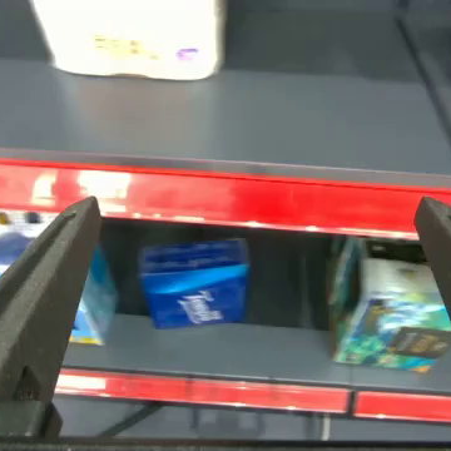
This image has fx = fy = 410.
Does the blue box located at (193,274) fit in 3 inches of space side to side?
No
I want to know how far the blue box located at (193,274) is from the camera. [inches] Round it. Just the number.
23
